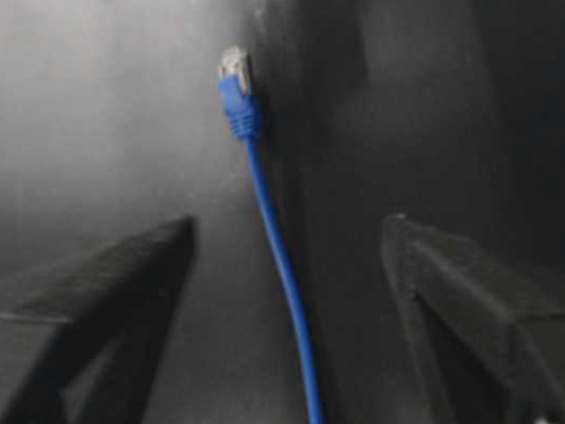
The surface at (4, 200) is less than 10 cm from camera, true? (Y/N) N.
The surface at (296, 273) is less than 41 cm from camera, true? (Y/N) Y.
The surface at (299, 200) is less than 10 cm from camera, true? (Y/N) N.
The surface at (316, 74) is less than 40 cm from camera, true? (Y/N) Y.
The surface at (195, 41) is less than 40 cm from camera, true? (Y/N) Y.
